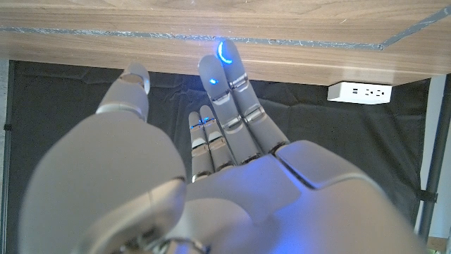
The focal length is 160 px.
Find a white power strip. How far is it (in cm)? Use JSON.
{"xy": [347, 92], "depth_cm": 46.2}
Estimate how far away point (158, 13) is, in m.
0.247
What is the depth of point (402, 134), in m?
0.475
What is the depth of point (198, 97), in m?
0.572
